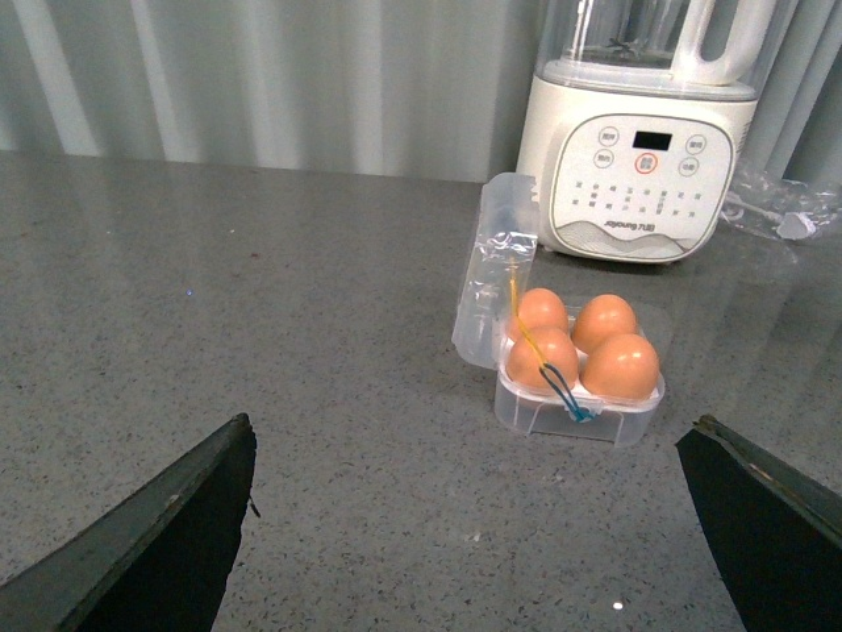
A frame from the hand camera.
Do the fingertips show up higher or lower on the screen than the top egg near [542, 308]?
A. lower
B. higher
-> A. lower
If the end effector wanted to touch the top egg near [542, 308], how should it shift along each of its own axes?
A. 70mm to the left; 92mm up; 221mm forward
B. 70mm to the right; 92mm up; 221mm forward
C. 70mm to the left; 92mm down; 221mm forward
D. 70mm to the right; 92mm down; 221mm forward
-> D. 70mm to the right; 92mm down; 221mm forward
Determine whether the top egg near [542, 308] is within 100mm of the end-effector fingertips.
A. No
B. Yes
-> A. No
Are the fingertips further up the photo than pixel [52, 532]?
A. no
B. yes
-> B. yes
